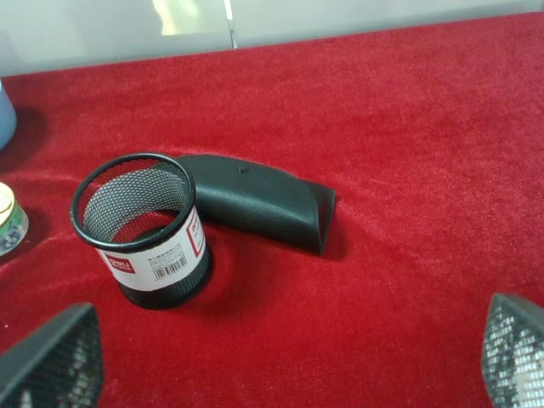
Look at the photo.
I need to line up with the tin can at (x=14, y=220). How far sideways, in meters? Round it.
0.22 meters to the left
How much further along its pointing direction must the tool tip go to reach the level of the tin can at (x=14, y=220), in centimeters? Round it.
33 centimeters
